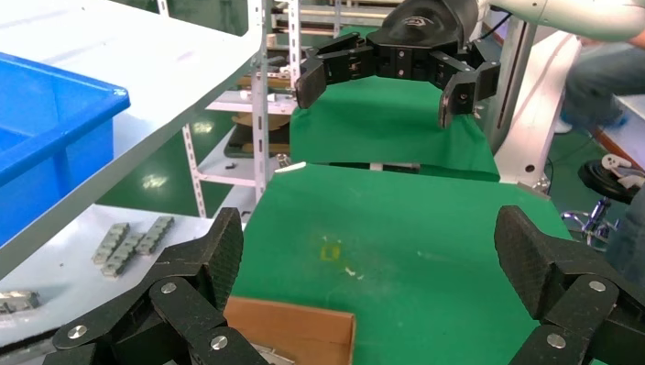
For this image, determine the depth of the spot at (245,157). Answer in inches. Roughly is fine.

77 inches.

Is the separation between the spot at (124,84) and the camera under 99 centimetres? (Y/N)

Y.

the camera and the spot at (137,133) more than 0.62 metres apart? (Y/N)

N.

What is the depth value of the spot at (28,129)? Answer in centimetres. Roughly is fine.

39 centimetres.

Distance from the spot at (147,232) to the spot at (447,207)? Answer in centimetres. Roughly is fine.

64 centimetres.

